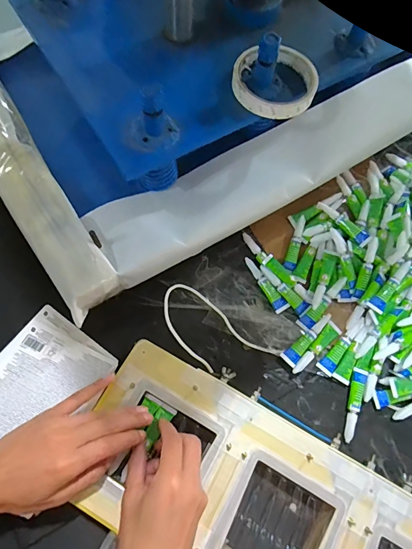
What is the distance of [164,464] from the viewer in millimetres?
326

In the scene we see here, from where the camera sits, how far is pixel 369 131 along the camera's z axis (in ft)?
1.530

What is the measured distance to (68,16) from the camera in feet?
1.411

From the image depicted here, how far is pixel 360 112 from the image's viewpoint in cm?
45.2

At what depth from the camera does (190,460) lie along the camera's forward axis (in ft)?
1.101

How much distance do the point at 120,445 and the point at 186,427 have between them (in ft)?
0.262

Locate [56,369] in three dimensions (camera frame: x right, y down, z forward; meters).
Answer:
(-0.169, 0.107, 0.422)

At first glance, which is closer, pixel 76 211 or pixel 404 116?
pixel 76 211

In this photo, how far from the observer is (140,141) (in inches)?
14.60

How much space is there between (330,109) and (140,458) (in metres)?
0.433

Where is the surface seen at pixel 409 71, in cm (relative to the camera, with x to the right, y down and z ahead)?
(25.5, -25.4, 46.9)

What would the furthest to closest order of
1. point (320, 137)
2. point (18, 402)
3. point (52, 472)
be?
point (320, 137) → point (18, 402) → point (52, 472)

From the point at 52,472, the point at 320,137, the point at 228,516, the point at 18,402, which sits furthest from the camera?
the point at 320,137

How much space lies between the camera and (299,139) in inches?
17.42

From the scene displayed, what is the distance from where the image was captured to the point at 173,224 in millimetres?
416

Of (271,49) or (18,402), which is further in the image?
(18,402)

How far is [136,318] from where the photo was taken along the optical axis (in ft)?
1.501

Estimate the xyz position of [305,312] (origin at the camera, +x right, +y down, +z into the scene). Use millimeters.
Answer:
(123, 47, 464)

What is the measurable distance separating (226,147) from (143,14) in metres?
0.182

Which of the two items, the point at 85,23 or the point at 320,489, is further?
the point at 85,23

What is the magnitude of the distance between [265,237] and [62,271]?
0.861 ft

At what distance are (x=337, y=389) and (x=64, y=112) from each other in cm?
47.6

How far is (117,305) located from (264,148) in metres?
0.259
